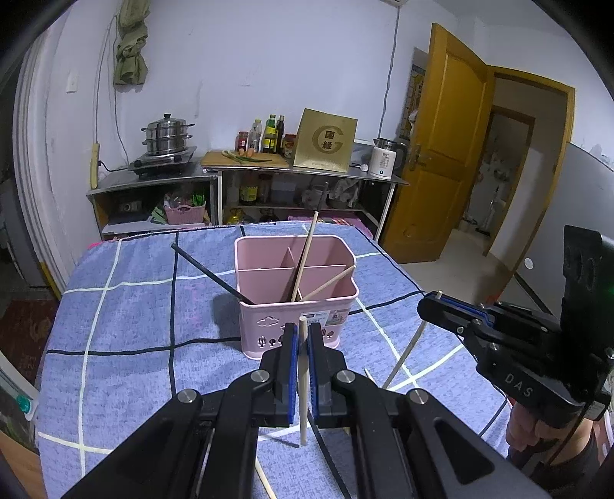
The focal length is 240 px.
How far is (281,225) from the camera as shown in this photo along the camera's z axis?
23.69 inches

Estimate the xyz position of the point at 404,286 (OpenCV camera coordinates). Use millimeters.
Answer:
(219, 38, 486)

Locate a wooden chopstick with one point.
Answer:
[303,384]

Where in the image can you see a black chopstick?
(210, 274)

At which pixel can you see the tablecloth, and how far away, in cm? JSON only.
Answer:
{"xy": [127, 346], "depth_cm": 27.0}

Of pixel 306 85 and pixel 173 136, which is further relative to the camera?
pixel 306 85

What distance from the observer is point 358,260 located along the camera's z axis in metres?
0.545

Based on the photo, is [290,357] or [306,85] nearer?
[290,357]

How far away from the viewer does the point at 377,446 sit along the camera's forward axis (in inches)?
1.87

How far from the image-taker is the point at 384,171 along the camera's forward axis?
123.8 cm

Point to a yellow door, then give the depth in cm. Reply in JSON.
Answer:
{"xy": [441, 154], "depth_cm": 132.9}

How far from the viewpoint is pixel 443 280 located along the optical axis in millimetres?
1810

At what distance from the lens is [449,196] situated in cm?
160.8

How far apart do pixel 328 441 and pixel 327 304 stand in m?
0.174

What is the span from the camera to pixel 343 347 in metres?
0.347

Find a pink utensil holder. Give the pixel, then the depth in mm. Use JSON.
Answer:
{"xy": [296, 307], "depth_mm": 267}

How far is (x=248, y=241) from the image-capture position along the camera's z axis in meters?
0.304

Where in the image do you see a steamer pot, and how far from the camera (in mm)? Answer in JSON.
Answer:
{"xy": [167, 134], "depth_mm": 915}

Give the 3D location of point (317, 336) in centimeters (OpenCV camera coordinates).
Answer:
(0.6, 3.1, 10.7)

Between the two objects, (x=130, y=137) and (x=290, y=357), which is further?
(x=130, y=137)

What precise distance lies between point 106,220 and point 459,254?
3186 millimetres

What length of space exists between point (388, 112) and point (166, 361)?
1.926 meters

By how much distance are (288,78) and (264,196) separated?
0.829 m
